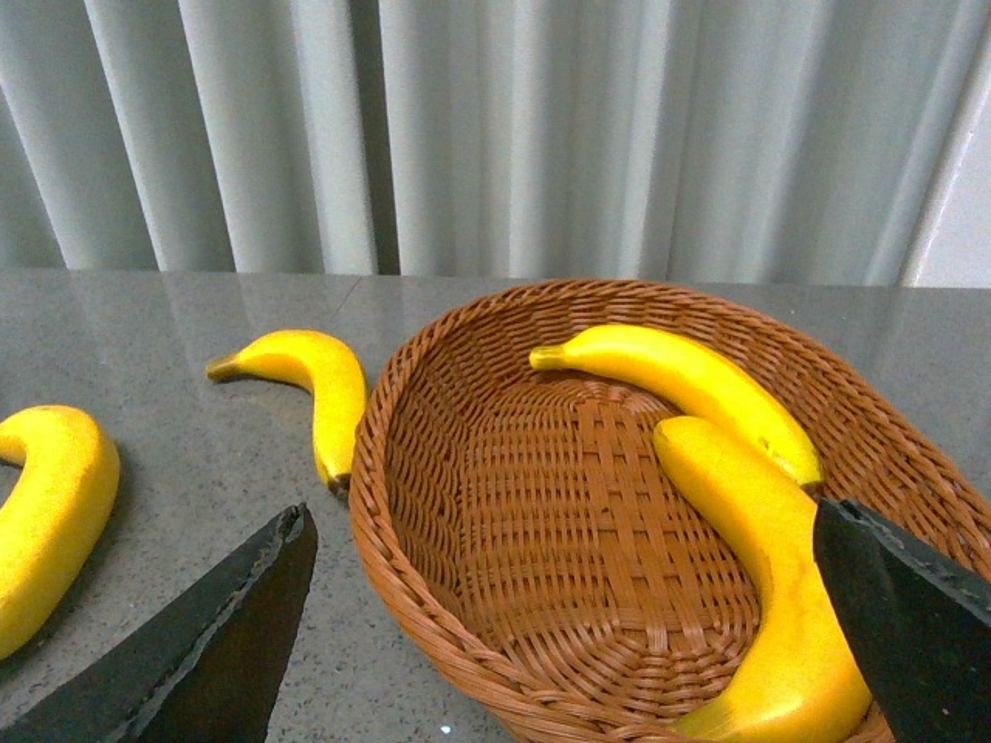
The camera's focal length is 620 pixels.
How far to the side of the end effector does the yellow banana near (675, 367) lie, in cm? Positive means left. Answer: -10.2
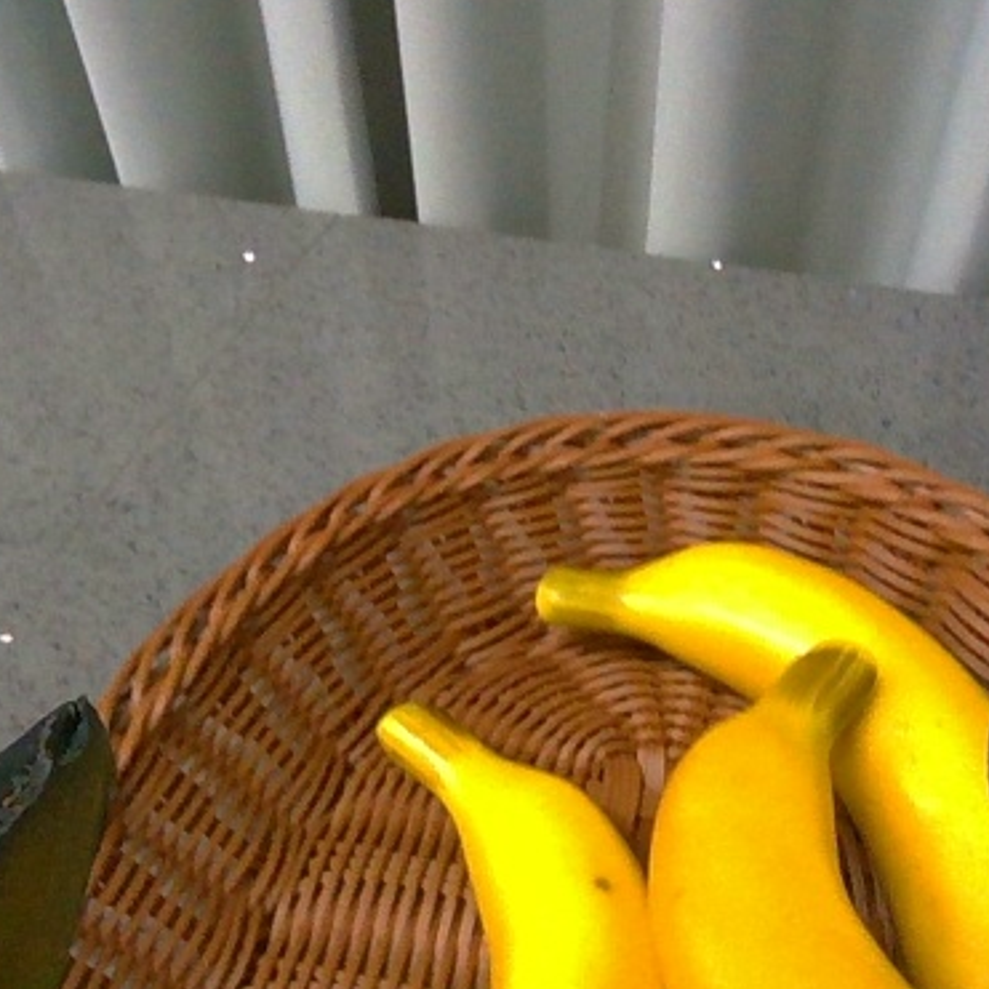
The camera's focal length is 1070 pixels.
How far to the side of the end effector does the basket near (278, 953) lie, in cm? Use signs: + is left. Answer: 4.6
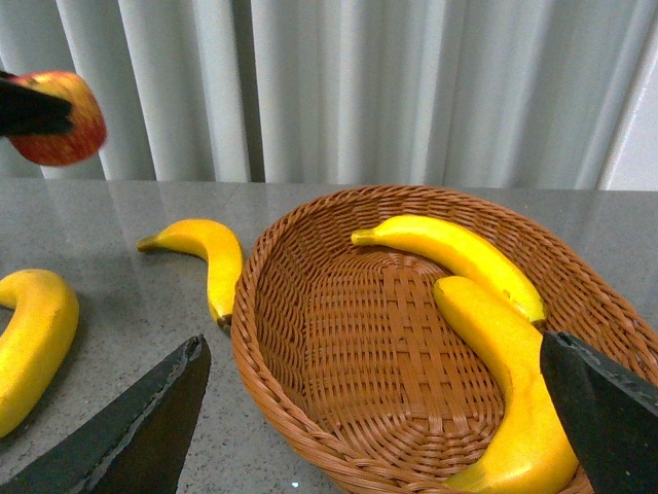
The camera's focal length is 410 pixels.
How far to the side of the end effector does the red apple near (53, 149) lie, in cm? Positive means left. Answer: 19.3
